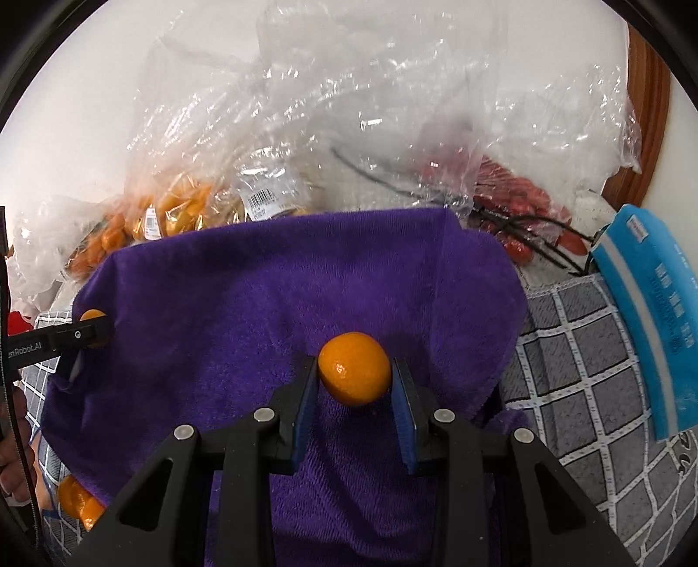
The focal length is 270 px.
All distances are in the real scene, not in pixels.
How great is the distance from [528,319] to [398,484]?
4.71 inches

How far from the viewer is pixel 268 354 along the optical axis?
0.148 meters

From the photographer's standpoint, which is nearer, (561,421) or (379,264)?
(561,421)

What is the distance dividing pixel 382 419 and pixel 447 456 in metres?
0.062

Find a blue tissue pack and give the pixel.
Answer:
(650, 305)

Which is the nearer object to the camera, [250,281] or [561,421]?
[561,421]

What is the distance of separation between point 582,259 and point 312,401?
0.228 metres

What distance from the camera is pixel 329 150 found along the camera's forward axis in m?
0.156

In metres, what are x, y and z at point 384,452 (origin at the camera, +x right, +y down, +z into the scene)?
(0.014, 0.072, 0.109)

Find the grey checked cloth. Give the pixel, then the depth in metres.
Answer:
(575, 362), 0.117 metres

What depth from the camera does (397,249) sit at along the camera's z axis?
0.543 ft

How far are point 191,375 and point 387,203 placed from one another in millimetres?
181

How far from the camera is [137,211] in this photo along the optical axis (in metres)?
0.248

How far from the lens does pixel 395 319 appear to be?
0.152 metres

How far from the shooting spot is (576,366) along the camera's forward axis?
11.6 centimetres

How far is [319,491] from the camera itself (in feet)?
0.330

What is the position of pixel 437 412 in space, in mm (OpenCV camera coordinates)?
(27, 37, 78)

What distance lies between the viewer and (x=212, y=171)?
22.4cm

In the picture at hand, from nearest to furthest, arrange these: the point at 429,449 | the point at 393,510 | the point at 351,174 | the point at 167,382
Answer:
1. the point at 429,449
2. the point at 393,510
3. the point at 167,382
4. the point at 351,174
